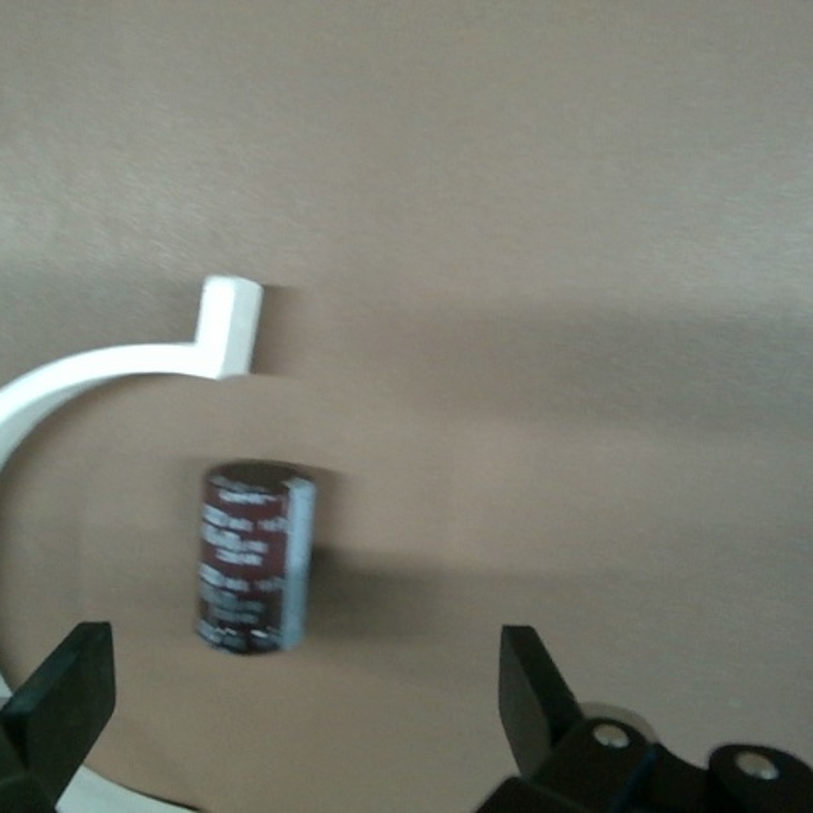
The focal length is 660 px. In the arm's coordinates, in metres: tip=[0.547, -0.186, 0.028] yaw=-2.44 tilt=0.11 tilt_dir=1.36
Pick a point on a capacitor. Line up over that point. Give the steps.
Capacitor: at (253, 556)
Where the gripper would land: (323, 601)
Gap right in the picture ≈ -0.014 m
Gap up in the picture ≈ 0.026 m
Picture right, in the arm's axes = (cos(yaw), sin(yaw)) = (cos(-2.44), sin(-2.44)) = (-0.764, -0.645)
Picture up, in the arm's axes = (-sin(yaw), cos(yaw)) = (0.645, -0.764)
Move = gap right * picture right + gap up * picture up = -0.014 * (-0.764, -0.645) + 0.026 * (0.645, -0.764) = (0.027, -0.011) m
New position = tip + move = (0.547, -0.186) + (0.027, -0.011) = (0.574, -0.197) m
Length of the move = sqrt(0.027^2 + (-0.011)^2) = 0.029 m
Lined up to begin with (within 0.02 m)? 0.029 >= 0.02, so no
